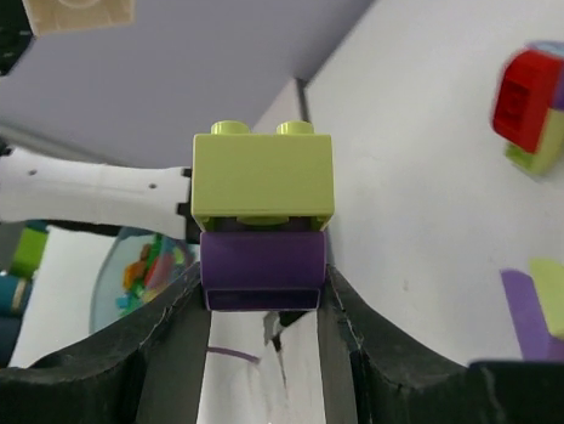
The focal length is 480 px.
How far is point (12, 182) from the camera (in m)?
0.463
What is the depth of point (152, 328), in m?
0.091
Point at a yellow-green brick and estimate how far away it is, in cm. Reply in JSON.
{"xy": [257, 179], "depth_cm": 10.5}
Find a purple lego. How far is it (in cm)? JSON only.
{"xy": [252, 270], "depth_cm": 12.0}
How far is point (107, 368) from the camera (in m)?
0.067
